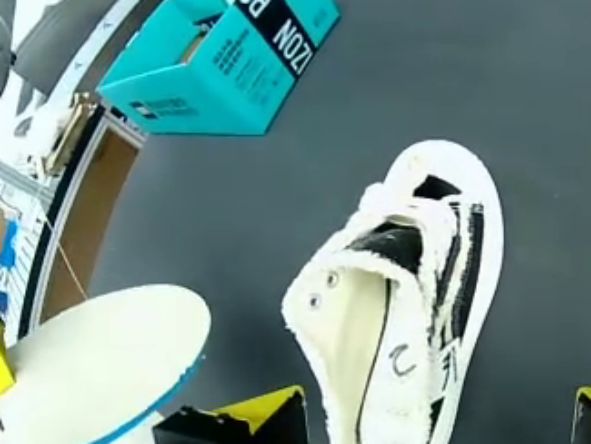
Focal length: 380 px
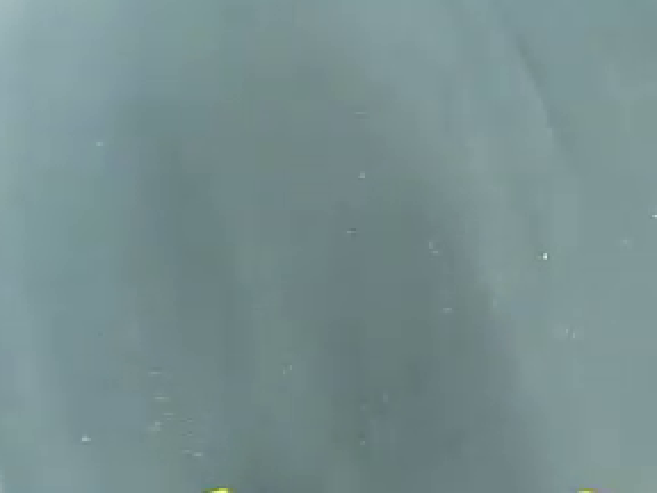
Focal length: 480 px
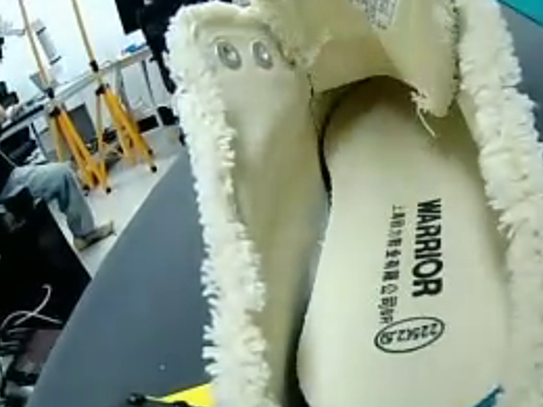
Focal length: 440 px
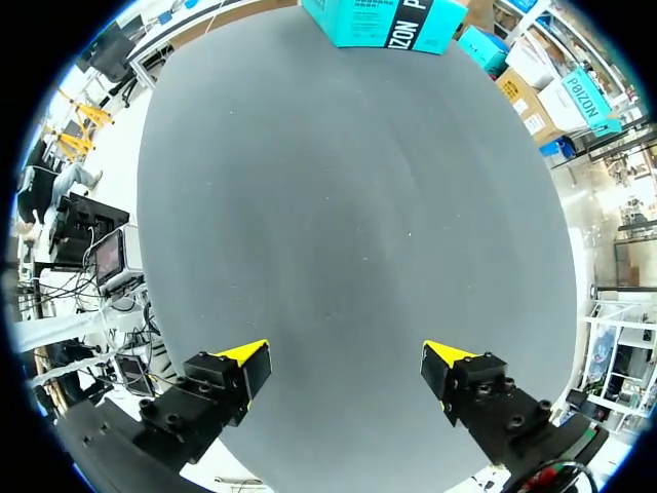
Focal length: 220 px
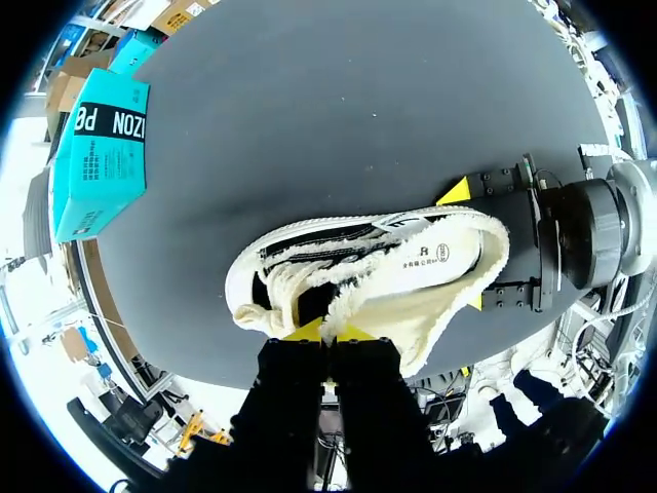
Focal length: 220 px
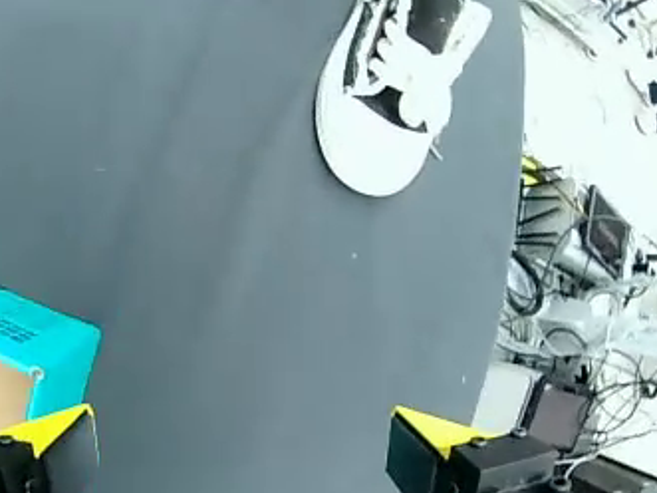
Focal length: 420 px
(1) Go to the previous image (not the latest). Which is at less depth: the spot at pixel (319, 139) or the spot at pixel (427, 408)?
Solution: The spot at pixel (319, 139)
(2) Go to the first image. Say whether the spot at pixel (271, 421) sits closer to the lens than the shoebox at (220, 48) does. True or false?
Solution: True
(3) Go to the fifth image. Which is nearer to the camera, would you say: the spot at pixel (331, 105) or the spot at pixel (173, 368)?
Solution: The spot at pixel (331, 105)
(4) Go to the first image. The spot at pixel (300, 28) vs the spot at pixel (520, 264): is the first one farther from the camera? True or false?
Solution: True
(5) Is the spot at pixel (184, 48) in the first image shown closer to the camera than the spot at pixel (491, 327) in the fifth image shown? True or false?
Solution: False
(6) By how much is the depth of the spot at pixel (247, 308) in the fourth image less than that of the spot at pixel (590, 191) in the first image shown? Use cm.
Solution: 3.8 centimeters
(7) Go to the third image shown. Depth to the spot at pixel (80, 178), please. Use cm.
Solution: Roughly 318.6 centimeters
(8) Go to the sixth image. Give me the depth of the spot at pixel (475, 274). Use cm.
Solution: Roughly 38.7 centimeters
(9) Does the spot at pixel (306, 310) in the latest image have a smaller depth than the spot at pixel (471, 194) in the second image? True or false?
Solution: False
